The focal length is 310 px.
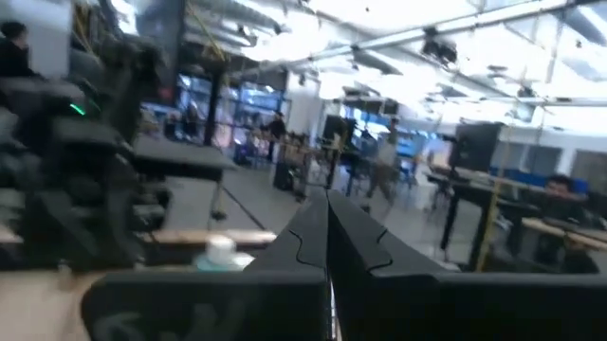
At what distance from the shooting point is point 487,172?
2.402m

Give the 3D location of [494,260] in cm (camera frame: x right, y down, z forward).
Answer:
(134.6, 61.2, 211.1)

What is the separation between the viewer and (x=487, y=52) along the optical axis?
3.895 meters

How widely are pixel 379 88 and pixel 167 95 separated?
14.576 feet

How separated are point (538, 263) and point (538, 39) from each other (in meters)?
2.679

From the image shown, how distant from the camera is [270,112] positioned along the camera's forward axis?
5.273 metres

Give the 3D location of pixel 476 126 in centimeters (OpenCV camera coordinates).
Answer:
(145.3, -37.7, 251.8)

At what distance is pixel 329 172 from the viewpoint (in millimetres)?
4900

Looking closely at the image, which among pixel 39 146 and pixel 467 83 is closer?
pixel 39 146

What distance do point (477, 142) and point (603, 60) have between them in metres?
2.352

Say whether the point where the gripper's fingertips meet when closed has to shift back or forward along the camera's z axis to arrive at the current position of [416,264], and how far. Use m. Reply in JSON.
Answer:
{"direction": "back", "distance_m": 0.049}

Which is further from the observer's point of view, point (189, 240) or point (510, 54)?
point (510, 54)

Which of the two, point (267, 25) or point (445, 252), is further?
point (267, 25)

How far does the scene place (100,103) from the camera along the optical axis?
442 mm

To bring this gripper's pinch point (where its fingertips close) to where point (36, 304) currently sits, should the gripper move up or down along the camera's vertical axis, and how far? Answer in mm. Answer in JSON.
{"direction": "down", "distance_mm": 162}

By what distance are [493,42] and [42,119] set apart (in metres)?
4.533

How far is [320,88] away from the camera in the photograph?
16.852 ft

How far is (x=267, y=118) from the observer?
5284 millimetres

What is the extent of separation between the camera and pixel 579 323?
3.4 centimetres

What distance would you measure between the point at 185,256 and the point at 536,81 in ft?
16.159

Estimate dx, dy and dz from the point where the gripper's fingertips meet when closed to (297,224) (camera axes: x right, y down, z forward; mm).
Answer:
(-11, -5, -32)

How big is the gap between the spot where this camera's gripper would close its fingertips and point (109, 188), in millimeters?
293

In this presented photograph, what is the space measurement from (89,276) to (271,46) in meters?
4.769

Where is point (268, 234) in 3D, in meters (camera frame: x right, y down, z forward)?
(-0.087, 0.171, 0.840)

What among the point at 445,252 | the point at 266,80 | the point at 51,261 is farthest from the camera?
the point at 266,80

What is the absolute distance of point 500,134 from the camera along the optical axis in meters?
2.330

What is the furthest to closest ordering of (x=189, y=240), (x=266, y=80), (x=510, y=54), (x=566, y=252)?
(x=266, y=80)
(x=510, y=54)
(x=566, y=252)
(x=189, y=240)
